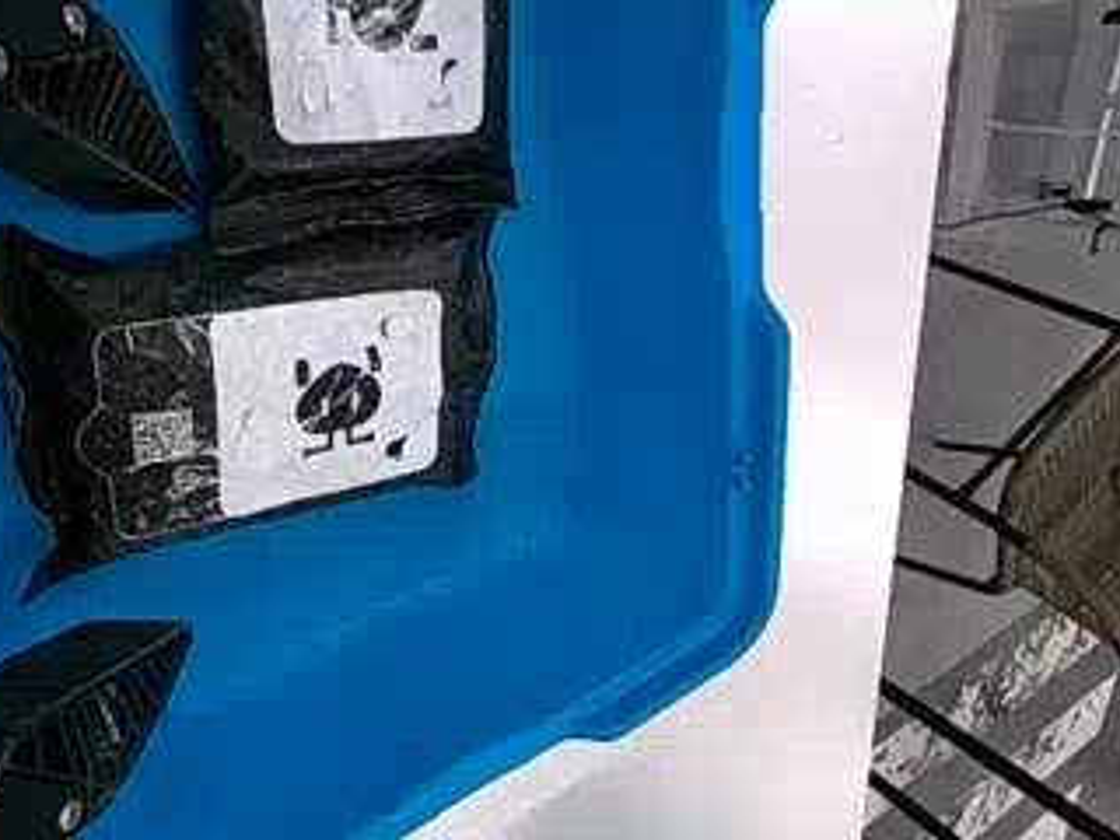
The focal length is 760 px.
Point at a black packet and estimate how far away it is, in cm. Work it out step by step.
Location: (250, 390)
Opposite edges: (15, 413), (495, 331)
Apparent size = √((495 − 15)² + (413 − 331)²) = 487 px
Physical size ≈ 12.7 cm
Depth = focal length × physical size / apparent size = 760 × 12.7 / 487 = 19.8 cm
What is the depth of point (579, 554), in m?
0.287
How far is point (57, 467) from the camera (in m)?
0.176
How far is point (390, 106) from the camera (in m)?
0.186
